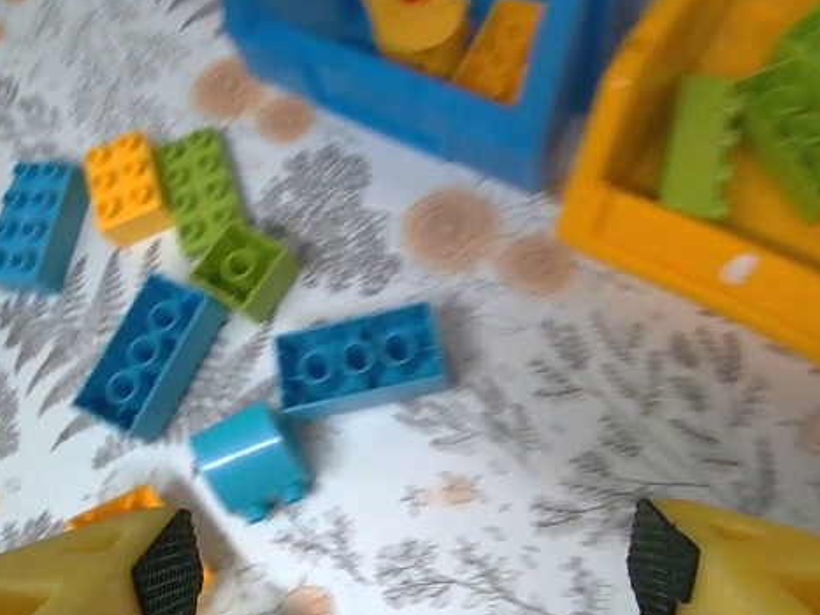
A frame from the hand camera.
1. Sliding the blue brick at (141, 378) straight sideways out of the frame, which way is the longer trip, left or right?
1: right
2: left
1
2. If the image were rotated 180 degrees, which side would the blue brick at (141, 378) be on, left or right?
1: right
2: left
1
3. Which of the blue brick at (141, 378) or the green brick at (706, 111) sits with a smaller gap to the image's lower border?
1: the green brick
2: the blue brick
2
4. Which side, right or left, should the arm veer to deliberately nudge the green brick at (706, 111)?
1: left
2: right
2
